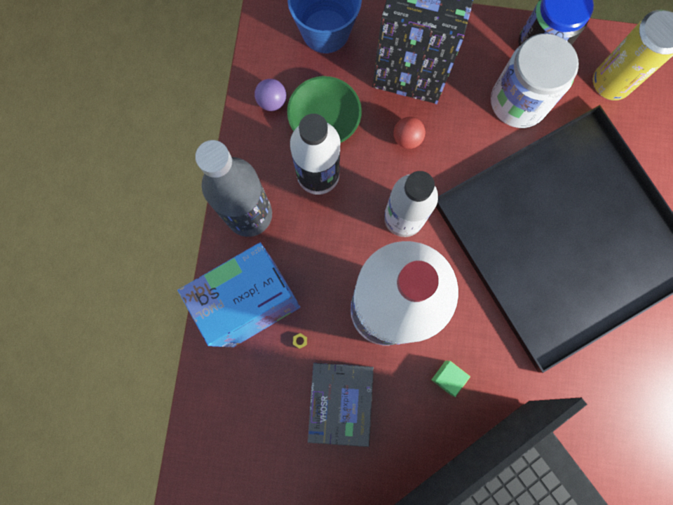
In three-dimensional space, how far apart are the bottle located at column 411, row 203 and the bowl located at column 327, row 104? 22.7 cm.
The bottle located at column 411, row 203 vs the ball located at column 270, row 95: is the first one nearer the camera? Yes.
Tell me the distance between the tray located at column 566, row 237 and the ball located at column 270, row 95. 41.4 cm.
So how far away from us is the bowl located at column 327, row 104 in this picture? 79.8 cm.
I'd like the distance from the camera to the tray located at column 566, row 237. 77.0 cm.
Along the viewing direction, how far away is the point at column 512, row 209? 77.6 cm.
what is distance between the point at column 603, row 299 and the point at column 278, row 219 41.9 cm.
